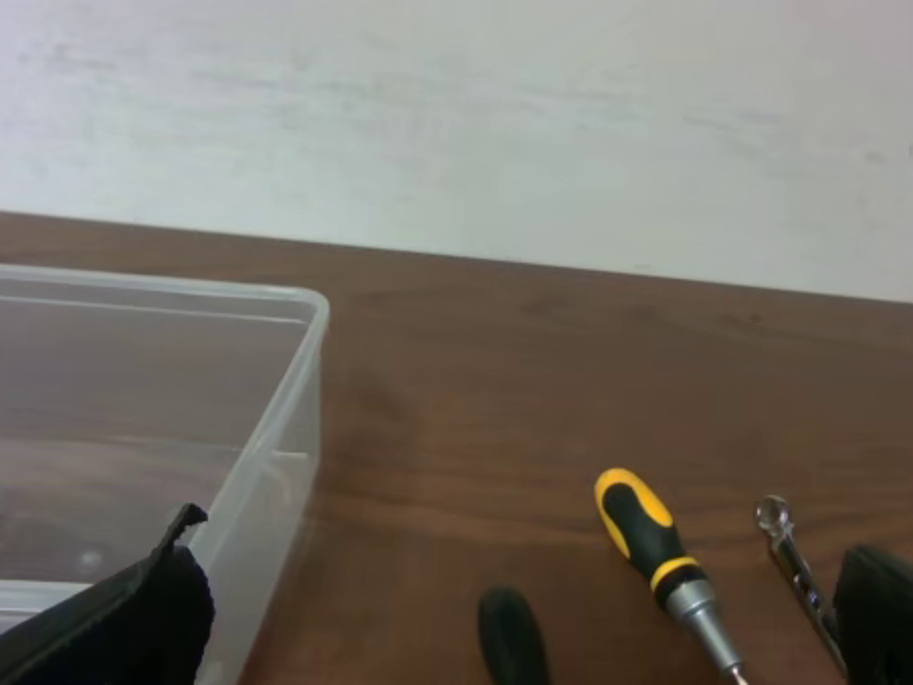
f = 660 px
Would a 0.08 metres advance of the TCP along its approach vector fall short of the yellow-and-black screwdriver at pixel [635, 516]? Answer yes or no.
yes
Tell me the sideways offset of the yellow-and-black screwdriver relative to the end effector.
0.056 metres to the right
